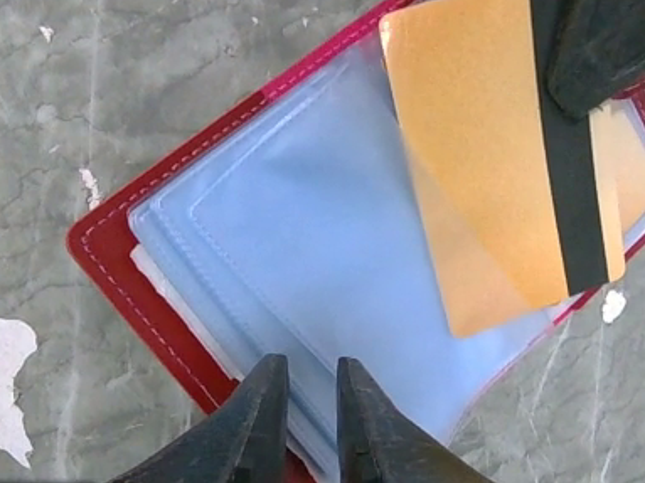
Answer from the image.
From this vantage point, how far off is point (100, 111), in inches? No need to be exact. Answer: 6 inches
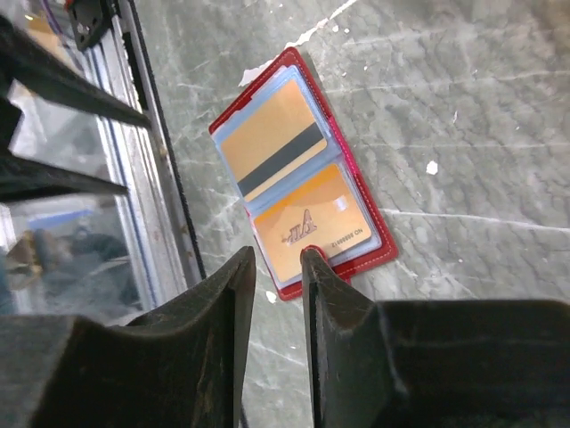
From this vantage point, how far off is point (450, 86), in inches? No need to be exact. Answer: 8 inches
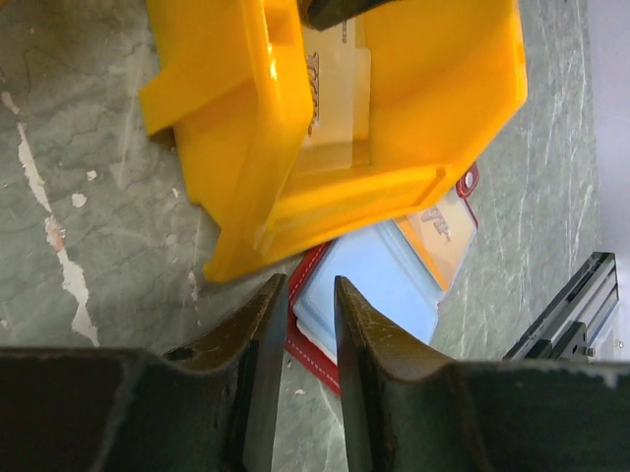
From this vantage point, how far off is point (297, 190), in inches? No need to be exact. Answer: 5 inches
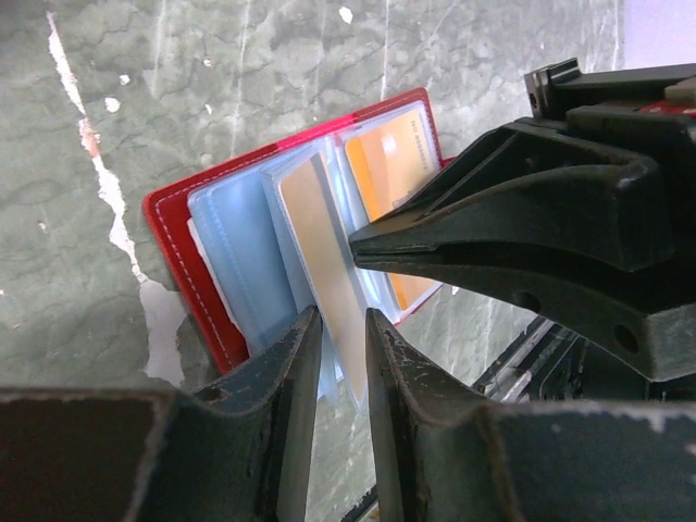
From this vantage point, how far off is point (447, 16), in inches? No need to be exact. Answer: 9 inches
